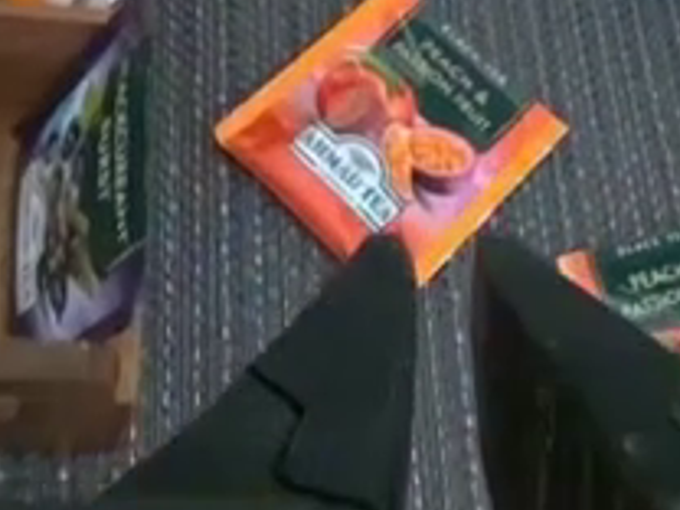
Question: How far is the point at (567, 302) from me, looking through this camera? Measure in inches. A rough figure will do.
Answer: 3

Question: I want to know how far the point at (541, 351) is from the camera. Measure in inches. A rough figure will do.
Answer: 3

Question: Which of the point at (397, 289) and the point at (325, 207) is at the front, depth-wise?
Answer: point at (397, 289)

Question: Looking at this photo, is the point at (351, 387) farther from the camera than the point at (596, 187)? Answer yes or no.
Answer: no

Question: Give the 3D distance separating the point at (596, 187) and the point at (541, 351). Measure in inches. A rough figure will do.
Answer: 9

